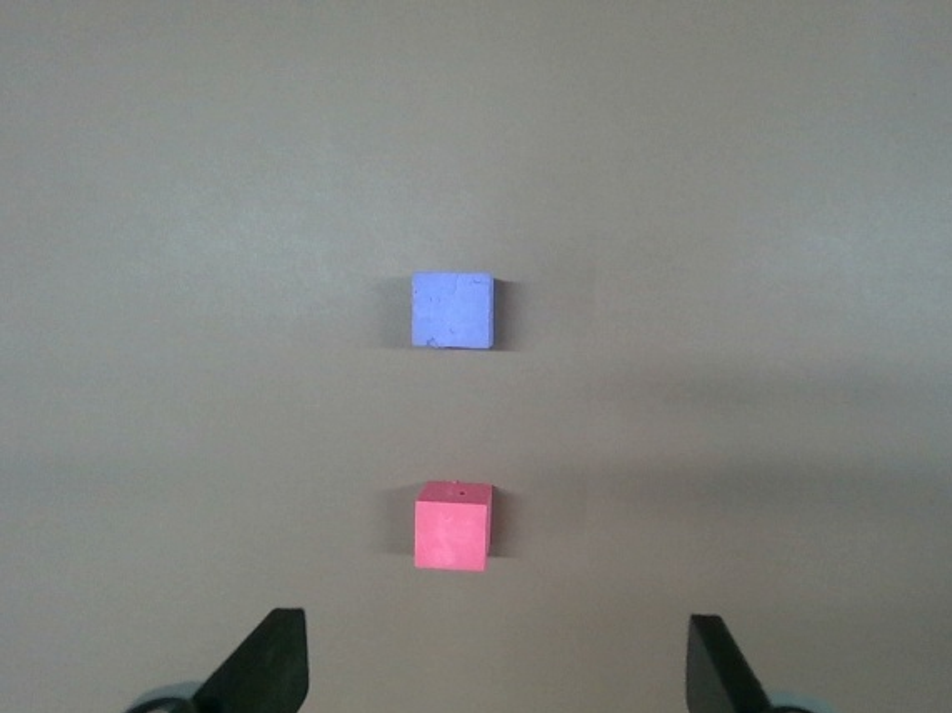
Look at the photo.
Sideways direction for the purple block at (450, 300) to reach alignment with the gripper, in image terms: right.
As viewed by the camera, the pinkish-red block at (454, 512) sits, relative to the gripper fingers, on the left.
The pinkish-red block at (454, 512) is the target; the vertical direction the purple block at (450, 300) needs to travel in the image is down.
